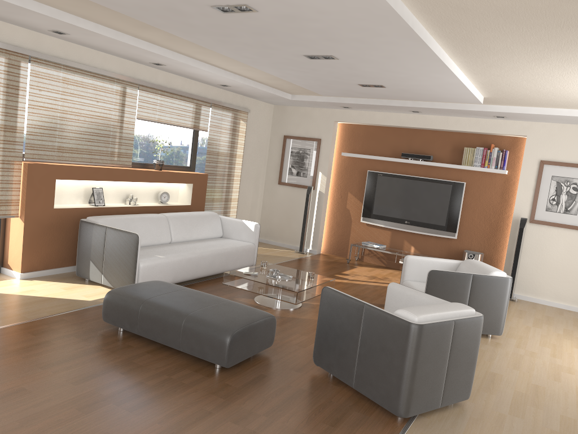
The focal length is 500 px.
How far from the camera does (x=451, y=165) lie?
7637mm

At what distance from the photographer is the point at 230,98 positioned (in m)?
7.91

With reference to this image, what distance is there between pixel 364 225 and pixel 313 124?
1.95 metres

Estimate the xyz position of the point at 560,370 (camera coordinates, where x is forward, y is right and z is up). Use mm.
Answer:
(4477, 2426, -1371)

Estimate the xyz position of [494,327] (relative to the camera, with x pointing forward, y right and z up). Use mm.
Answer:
(5100, 2090, -1124)

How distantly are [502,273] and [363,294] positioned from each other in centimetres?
178

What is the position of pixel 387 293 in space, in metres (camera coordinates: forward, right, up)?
(4.17, 0.82, -0.64)

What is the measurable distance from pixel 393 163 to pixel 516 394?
4.97 meters

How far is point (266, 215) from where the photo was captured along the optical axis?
9.22 m

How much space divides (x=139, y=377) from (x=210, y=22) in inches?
103

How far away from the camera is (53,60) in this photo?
5177 mm

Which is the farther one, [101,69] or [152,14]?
[101,69]

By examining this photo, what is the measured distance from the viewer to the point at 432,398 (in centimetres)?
325

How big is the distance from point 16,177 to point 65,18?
169cm

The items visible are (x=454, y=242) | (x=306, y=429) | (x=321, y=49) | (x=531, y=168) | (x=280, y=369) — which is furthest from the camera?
(x=454, y=242)

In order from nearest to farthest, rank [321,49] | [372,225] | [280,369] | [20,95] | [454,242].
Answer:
[280,369] < [321,49] < [20,95] < [454,242] < [372,225]

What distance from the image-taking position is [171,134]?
7253mm

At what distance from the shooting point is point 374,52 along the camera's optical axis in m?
4.12

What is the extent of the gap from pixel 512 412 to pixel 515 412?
2 centimetres

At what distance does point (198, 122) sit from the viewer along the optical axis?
733 centimetres

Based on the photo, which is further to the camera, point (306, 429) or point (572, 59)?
point (572, 59)

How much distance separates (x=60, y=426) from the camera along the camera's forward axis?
8.76 feet

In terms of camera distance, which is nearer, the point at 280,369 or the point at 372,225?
the point at 280,369
